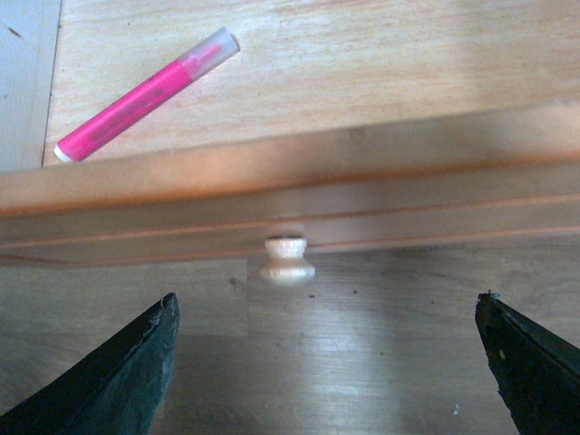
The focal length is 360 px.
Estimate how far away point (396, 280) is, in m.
0.463
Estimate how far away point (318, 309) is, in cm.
47.6
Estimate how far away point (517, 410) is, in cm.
8.2
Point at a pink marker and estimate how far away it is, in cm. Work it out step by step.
Position in the image: (136, 95)
Endpoints: (59, 158), (233, 37)
Apparent size = sqrt((233 - 59)^2 + (158 - 37)^2) = 212 px
Physical size: about 13.4 cm
Distance from the camera = focal length * physical size / apparent size = 360 * 13.4 / 212 = 22.8 cm
